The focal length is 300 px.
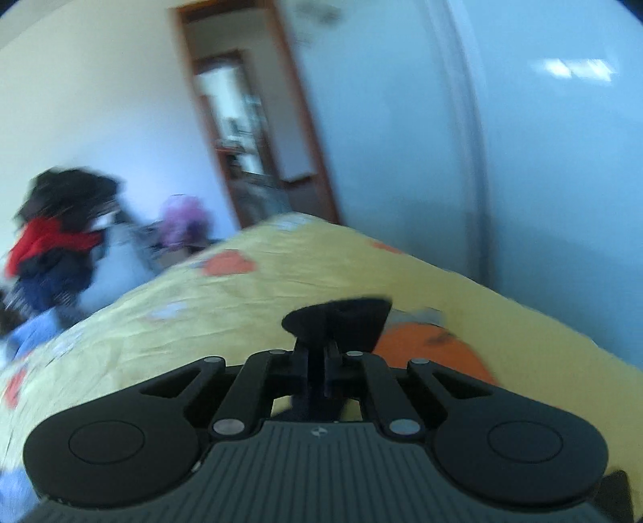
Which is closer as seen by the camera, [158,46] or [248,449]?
[248,449]

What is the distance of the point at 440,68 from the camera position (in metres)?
0.52

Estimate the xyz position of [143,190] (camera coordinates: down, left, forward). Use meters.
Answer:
(-0.583, 1.291, 1.905)

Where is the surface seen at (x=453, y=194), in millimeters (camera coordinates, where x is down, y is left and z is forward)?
(-185, -340, 681)

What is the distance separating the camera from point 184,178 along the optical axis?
200.6 centimetres

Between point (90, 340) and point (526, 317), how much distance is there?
655mm

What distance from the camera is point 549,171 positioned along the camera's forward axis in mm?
388

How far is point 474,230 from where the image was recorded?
0.63 meters

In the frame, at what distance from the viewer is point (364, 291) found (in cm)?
34.2

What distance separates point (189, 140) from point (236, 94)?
6.810 feet

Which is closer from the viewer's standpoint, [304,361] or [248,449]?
[248,449]

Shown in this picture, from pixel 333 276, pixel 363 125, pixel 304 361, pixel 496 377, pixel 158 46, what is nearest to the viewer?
pixel 304 361

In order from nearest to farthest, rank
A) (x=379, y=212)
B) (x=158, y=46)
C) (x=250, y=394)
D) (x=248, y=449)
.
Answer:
1. (x=248, y=449)
2. (x=250, y=394)
3. (x=379, y=212)
4. (x=158, y=46)

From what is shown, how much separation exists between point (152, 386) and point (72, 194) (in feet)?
6.85

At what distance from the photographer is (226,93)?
3.39 metres

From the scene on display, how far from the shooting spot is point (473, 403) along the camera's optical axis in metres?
0.06

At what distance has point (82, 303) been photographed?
1329 mm

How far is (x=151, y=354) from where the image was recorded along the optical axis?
1.154 feet

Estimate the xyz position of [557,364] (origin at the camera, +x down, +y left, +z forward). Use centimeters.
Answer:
(7.6, -19.2, 17.3)

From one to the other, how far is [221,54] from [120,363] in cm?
392.5

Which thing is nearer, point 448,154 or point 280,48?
point 448,154

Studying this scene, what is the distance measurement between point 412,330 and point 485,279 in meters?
0.48

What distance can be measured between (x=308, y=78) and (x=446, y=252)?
86.6cm
